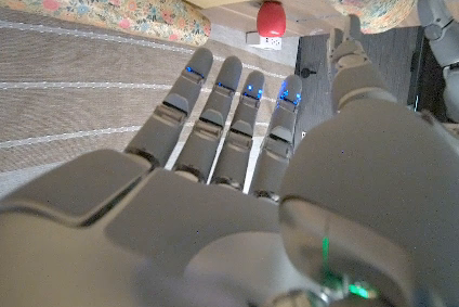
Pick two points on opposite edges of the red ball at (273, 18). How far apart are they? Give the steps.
Physical span ≈ 6.8 cm
Edges: (257, 18), (285, 18)
Span in the image = 285 − 257 = 28 px
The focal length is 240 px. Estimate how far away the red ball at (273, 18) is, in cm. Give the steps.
Depth = focal length × physical span ÷ span in the image = 240 × 6.8 ÷ 28 = 58.3 cm
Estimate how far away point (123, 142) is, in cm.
65.6
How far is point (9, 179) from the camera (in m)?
0.500
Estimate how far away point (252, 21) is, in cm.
74.8
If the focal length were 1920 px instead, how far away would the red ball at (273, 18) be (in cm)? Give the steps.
Depth = focal length × physical span ÷ span in the image = 1920 × 6.8 ÷ 28 = 466.3 cm
